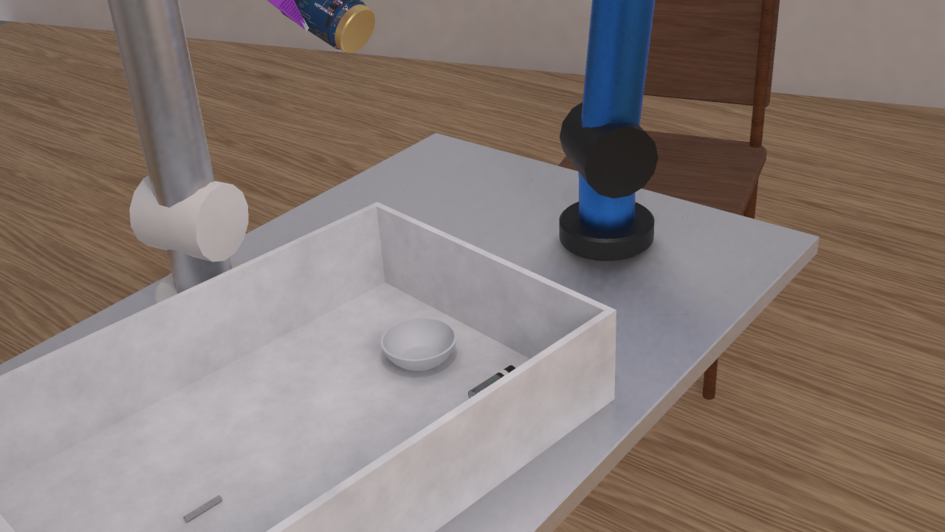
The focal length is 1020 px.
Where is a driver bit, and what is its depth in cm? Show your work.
Location: (202, 508)
Edge pixels: (184, 520), (221, 497)
Span in the image = sqrt((221 - 184)**2 + (520 - 497)**2) = 44 px
True span ~ 4.2 cm
Depth = focal length * true span / span in the image = 1020 * 4.2 / 44 = 97.4 cm
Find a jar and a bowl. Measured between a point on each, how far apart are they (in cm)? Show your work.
Jar: at (338, 22), depth ~ 143.7 cm
Bowl: at (418, 343), depth ~ 125.7 cm
Gap in the image plane ~ 45.4 cm
Depth gap = 143.7 - 125.7 = 18.0 cm
Distance = sqrt(gap in the image plane**2 + depth gap**2) = sqrt(45.4**2 + 18.0**2) = 48.8 cm
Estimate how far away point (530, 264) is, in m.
1.425
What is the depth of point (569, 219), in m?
1.459
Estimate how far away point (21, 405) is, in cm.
107.2
